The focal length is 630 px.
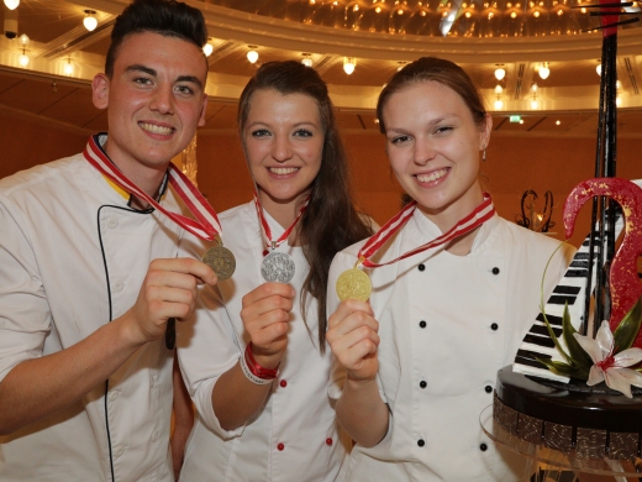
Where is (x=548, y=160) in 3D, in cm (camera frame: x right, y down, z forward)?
(585, -208, 1597)

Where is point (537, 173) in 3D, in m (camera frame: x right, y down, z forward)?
(5.60, -1.74, 16.08)

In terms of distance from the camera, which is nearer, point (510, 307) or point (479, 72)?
point (510, 307)

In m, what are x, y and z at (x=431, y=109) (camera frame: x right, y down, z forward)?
(0.31, -0.37, 1.78)

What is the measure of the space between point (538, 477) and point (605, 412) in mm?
574

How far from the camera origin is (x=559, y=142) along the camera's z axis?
15865 millimetres

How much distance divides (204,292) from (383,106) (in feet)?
2.75

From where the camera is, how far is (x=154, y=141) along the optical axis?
1971mm

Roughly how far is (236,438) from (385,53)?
871 centimetres

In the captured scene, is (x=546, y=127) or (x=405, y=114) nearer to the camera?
(x=405, y=114)

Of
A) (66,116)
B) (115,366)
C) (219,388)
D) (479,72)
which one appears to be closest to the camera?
(115,366)

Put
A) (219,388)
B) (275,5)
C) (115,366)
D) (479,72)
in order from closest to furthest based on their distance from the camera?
1. (115,366)
2. (219,388)
3. (275,5)
4. (479,72)

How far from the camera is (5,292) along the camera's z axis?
174 centimetres

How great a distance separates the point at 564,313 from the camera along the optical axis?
4.65ft

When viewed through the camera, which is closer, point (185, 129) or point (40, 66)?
point (185, 129)

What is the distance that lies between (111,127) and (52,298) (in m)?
0.56

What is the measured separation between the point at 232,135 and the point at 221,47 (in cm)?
742

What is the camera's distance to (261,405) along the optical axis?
2.08 m

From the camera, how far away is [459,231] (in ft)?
5.93

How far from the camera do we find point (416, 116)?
70.3 inches

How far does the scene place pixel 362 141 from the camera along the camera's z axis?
54.0 ft

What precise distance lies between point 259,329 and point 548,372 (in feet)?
2.40

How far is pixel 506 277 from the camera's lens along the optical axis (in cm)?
185
